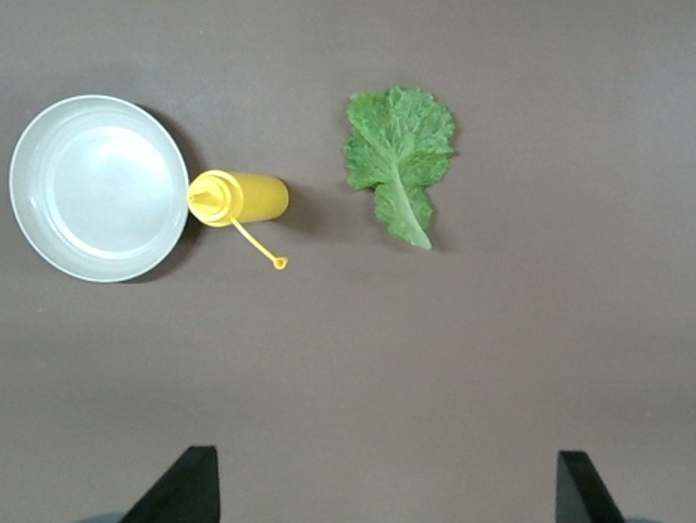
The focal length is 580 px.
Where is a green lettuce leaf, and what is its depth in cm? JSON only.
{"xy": [399, 150], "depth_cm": 59.3}
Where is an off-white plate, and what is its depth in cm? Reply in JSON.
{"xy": [96, 172], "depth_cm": 62.9}
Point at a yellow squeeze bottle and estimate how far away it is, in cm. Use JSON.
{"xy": [223, 197], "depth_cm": 47.6}
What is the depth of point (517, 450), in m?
0.642
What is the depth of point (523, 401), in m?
0.635
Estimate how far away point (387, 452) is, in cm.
65.1
